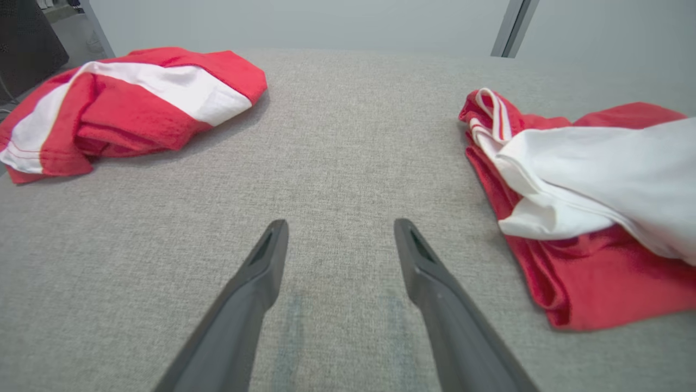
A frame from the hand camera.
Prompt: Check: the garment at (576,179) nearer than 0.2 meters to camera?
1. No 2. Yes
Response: 2. Yes

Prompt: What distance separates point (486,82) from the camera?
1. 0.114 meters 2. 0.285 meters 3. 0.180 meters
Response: 2. 0.285 meters

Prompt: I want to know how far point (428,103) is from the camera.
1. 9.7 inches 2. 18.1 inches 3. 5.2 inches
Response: 1. 9.7 inches

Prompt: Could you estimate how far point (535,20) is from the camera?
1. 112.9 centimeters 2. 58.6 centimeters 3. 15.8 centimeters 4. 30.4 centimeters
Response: 2. 58.6 centimeters

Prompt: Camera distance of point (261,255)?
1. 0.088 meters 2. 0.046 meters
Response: 1. 0.088 meters

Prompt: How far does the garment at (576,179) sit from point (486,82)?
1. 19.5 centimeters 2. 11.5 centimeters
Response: 1. 19.5 centimeters

